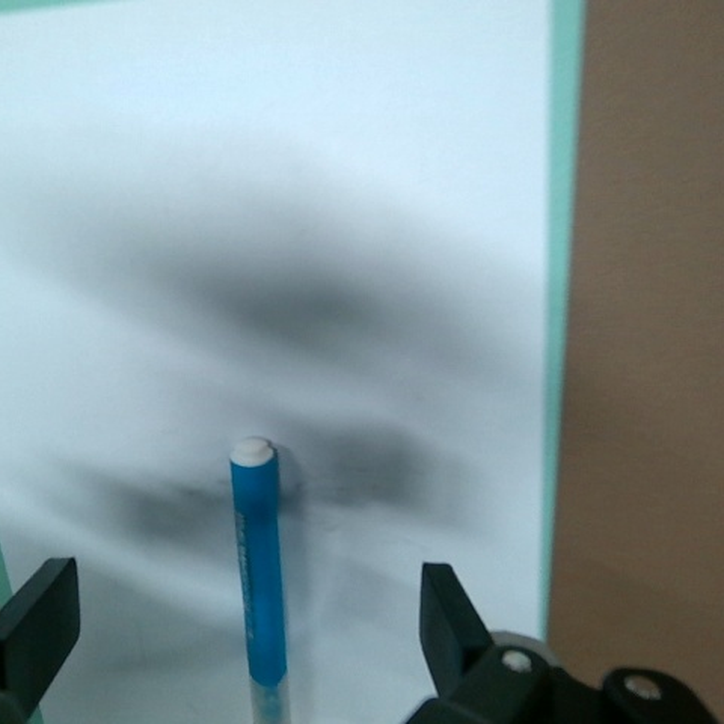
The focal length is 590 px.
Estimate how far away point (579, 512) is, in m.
0.217
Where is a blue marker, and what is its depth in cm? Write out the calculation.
Position in the image: (254, 466)
Edges: (241, 581), (281, 580)
Size in the image = sqrt((281 - 241)**2 + (581 - 580)**2) = 40 px
True size ~ 1.5 cm
Depth = focal length * true size / size in the image = 590 * 1.5 / 40 = 22.1 cm
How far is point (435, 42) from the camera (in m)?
0.177
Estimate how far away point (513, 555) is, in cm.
22.1
